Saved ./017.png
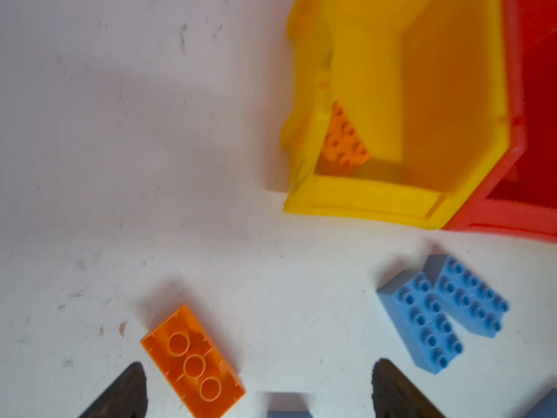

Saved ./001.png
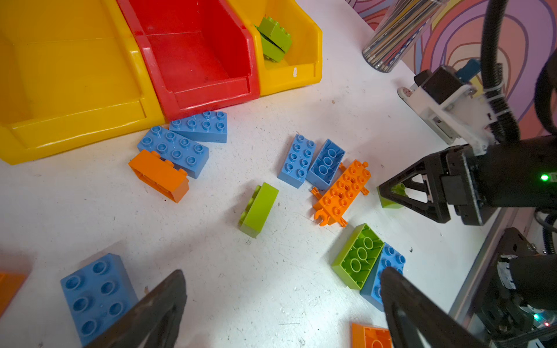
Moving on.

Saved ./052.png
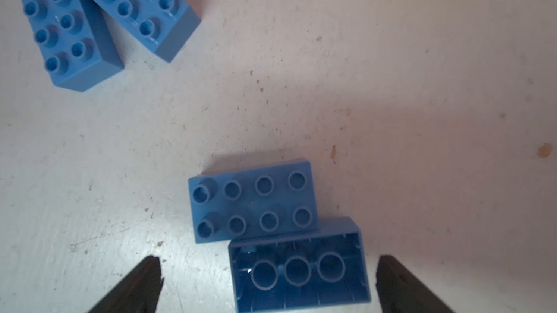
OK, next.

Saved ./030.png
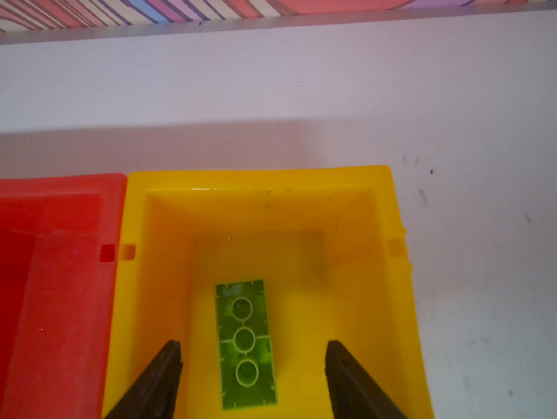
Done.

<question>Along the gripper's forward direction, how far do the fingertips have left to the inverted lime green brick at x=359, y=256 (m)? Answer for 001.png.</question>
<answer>0.093m</answer>
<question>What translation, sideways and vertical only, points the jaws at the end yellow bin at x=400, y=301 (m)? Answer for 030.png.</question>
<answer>right 0.058m, up 0.017m</answer>
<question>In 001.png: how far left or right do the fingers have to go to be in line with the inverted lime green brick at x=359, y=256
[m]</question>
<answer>right 0.089m</answer>
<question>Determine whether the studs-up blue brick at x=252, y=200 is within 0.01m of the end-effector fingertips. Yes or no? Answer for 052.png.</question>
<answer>no</answer>
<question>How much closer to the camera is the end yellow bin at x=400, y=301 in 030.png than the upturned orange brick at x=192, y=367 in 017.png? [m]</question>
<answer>0.077m</answer>
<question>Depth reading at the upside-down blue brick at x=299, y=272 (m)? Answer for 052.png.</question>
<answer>0.123m</answer>
